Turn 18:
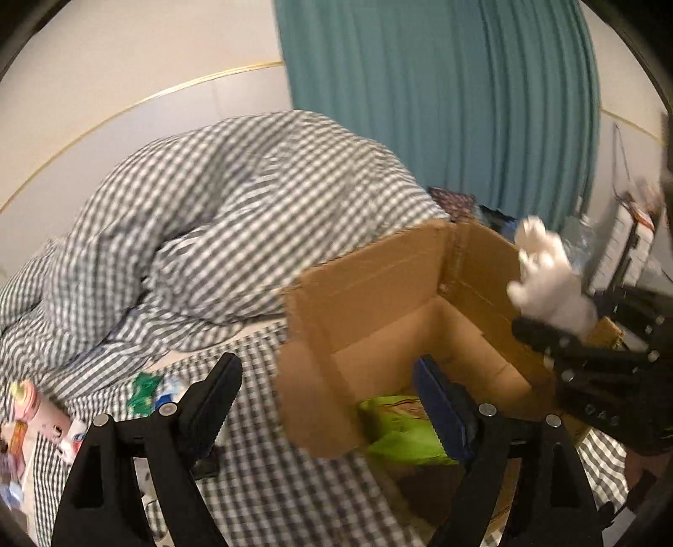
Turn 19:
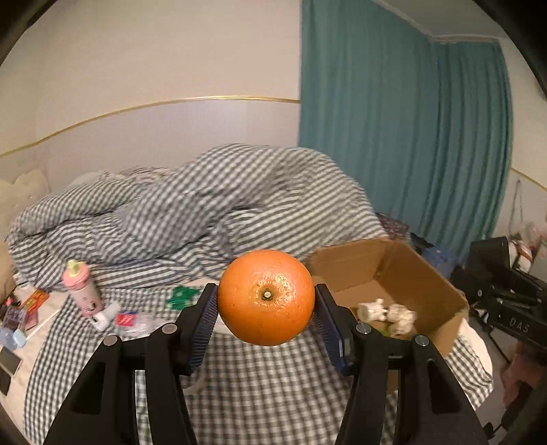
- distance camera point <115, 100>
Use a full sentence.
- The photo places point <115, 100> at a depth of 87.8 cm.
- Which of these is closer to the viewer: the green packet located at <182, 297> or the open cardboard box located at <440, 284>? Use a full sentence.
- Of the green packet located at <182, 297> and the open cardboard box located at <440, 284>, nearest the camera position is the open cardboard box.
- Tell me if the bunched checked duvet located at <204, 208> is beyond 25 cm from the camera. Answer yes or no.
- yes
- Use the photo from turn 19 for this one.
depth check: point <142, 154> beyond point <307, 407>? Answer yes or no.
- yes
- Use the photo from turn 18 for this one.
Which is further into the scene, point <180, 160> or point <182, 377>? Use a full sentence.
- Checking point <180, 160> against point <182, 377>, the farther from the camera turns out to be point <182, 377>.
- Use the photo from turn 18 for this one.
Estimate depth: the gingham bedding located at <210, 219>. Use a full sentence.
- The depth of the gingham bedding located at <210, 219> is 35.5 cm.
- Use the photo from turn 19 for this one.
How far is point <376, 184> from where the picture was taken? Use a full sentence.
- Point <376, 184> sits 169.2 cm from the camera.
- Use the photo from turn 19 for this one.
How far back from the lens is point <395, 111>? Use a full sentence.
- Relative to the camera, point <395, 111> sits at a depth of 134.3 cm.
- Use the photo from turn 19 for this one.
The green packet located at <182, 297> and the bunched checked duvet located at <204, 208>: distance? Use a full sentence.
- distance from the green packet located at <182, 297> to the bunched checked duvet located at <204, 208> is roughly 22.5 cm
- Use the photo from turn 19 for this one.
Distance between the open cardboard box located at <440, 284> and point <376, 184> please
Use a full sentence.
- The 3D distance between the open cardboard box located at <440, 284> and point <376, 184> comes to 161.4 cm.
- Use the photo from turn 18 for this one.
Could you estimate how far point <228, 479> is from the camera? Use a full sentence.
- Relative to the camera, point <228, 479> sits at a depth of 23.4 cm.
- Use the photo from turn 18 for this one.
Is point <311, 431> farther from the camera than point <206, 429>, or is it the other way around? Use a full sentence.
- Looking at point <311, 431> and point <206, 429>, the one further back is point <311, 431>.
